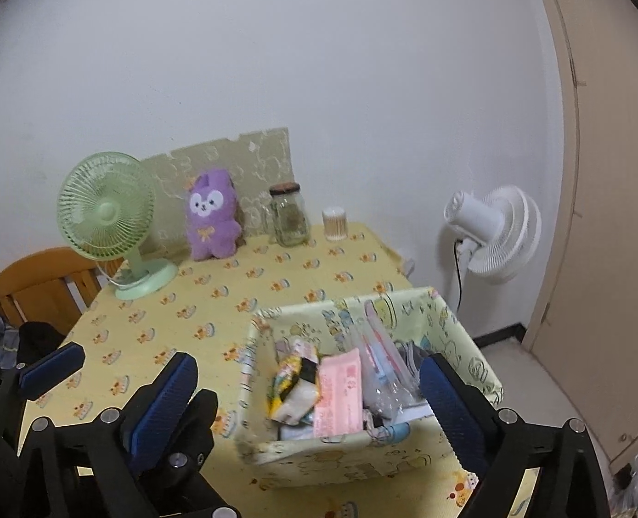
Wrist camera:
Prompt: The yellow snack bag @ (287, 381) — depth?
Response: It's 8.9 inches away.

Prompt: The pink packet @ (340, 395) — depth?
Response: It's 8.3 inches away.

Prompt: The fabric basket @ (356, 457) — depth?
Response: It's 6.2 inches away.

Prompt: The white fan @ (494, 232) — depth?
Response: It's 25.2 inches away.

Prompt: The spot at (315, 398) — depth?
Response: It's 8.2 inches away.

Prompt: The spot at (523, 168) — depth?
Response: It's 30.8 inches away.

